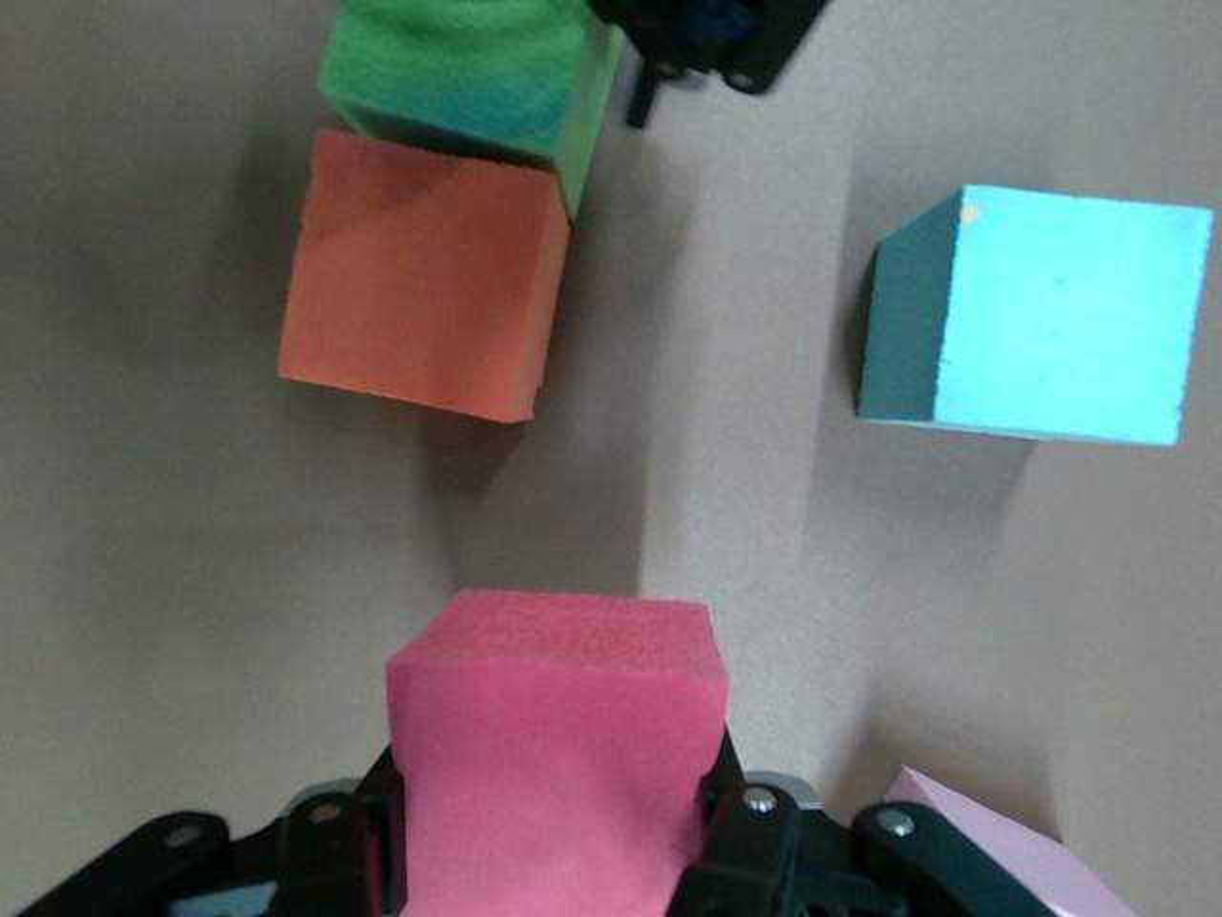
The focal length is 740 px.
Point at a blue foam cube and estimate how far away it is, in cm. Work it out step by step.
Location: (1033, 314)
Opposite edges: (1022, 436), (1048, 193)
Size in the image = sqrt((1048 - 1022)**2 + (436 - 193)**2) = 244 px
Actual size ~ 6.0 cm
Distance = focal length * actual size / size in the image = 740 * 6.0 / 244 = 18.2 cm
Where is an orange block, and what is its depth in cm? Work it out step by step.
Location: (430, 253)
Opposite edges: (401, 398), (448, 156)
Size in the image = sqrt((448 - 401)**2 + (398 - 156)**2) = 247 px
Actual size ~ 5.9 cm
Distance = focal length * actual size / size in the image = 740 * 5.9 / 247 = 17.7 cm
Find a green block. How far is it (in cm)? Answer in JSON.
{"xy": [503, 81], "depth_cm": 17.6}
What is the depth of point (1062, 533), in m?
0.244
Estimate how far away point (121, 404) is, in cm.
23.7
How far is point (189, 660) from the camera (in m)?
0.243
